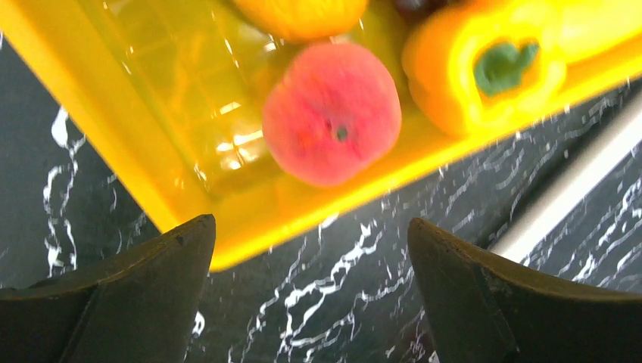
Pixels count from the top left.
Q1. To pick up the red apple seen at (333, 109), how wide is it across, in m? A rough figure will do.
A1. approx. 0.07 metres

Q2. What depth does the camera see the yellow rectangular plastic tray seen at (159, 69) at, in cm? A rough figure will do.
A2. approx. 20 centimetres

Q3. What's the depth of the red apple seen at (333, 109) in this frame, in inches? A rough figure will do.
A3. approx. 6 inches

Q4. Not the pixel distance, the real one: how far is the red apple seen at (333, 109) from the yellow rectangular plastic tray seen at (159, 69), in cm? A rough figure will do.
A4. approx. 11 centimetres

